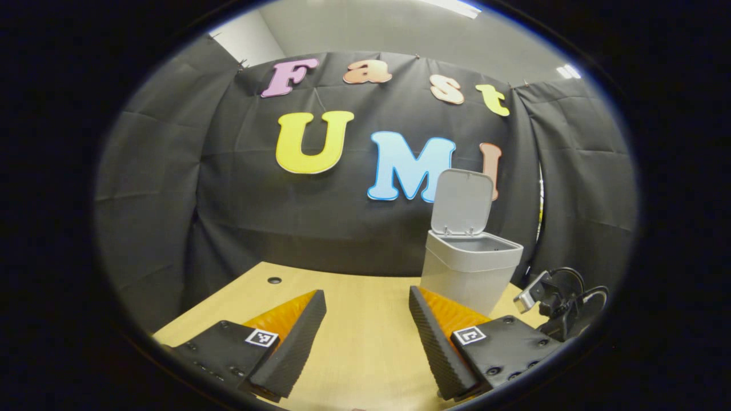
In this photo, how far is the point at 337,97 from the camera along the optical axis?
2.271 ft

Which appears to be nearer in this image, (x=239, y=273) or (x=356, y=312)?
(x=356, y=312)

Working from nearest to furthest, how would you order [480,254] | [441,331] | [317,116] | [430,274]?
[441,331]
[480,254]
[430,274]
[317,116]

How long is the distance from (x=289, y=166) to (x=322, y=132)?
21.8cm

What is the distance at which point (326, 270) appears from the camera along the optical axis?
2.578ft

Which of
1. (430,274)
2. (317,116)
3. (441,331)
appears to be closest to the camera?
(441,331)

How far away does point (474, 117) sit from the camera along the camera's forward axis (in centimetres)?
73.5

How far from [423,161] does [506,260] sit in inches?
22.70

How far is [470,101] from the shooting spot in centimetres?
71.8

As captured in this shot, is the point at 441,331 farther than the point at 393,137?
No

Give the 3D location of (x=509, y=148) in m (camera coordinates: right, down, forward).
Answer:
(0.854, -0.409, 0.765)

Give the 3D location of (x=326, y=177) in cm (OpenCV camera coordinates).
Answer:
(-15.8, -14.9, 72.8)

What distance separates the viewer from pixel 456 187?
0.485 meters

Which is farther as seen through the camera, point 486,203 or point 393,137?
point 393,137

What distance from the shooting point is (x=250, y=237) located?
0.734 meters

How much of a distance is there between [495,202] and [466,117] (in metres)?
0.535

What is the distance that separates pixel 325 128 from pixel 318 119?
67 millimetres

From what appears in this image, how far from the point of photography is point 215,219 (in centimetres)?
70.2

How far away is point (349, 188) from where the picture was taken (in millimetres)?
742

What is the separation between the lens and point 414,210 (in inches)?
30.55

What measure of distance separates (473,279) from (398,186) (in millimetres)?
529

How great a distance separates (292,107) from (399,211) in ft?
2.433

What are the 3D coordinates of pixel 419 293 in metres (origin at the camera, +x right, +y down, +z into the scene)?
(0.044, 0.076, 0.129)
